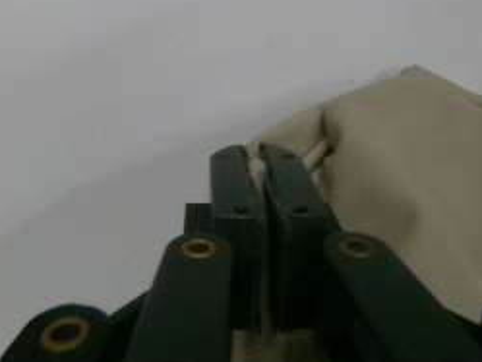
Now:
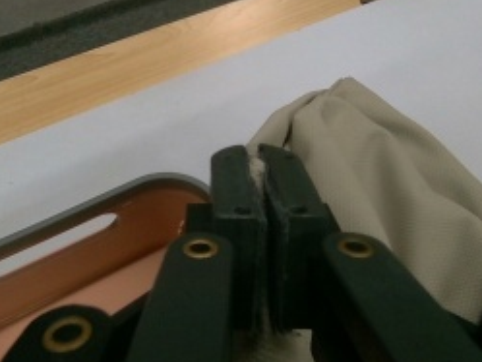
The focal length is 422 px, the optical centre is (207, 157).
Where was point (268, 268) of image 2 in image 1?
on the gripper
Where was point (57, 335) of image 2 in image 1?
on the gripper
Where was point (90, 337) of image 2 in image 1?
on the gripper
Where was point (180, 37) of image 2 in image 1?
out of view
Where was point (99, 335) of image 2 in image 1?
on the gripper
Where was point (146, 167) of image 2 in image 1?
out of view
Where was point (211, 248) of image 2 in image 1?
on the gripper
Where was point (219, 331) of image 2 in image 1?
on the gripper
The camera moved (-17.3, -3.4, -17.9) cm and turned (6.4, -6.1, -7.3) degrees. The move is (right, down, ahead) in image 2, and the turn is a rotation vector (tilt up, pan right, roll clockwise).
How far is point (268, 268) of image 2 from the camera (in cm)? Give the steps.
In image 1: it moves with the camera, so can't triangulate
Depth by eye ≈ 8.7 cm
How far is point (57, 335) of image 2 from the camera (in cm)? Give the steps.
In image 1: it moves with the camera, so can't triangulate
Depth by eye ≈ 5.8 cm
